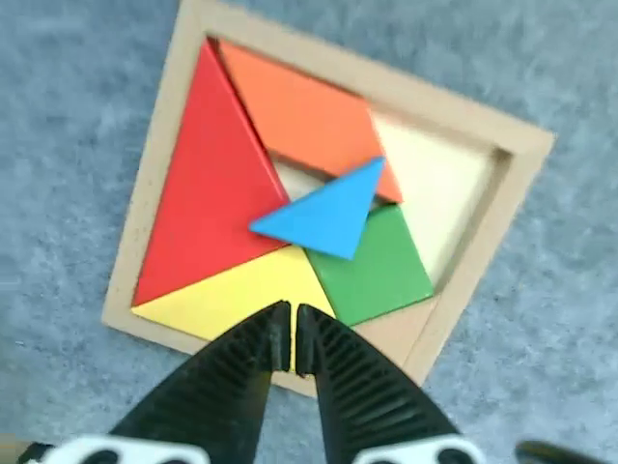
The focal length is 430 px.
Input: does the camera sit more than 0.2 m from the spot at pixel (176, 399)
Output: no
Input: Depth to the tray seen at (527, 163), please.
Output: 0.139 m
Input: how far away is the blue triangle seen at (323, 213) from the camera in this shot
Output: 0.138 m
Input: Which is nearer to us in this shot, the spot at pixel (121, 312) or the spot at pixel (219, 81)?
Output: the spot at pixel (219, 81)
Input: Determine the distance from the spot at pixel (121, 312) to the tray seen at (527, 163).
Output: 0.149 m
Input: Say the depth of the spot at pixel (64, 52).
Output: 0.141 m
Input: what is distance of the spot at pixel (39, 226) to the camera
Output: 0.160 m
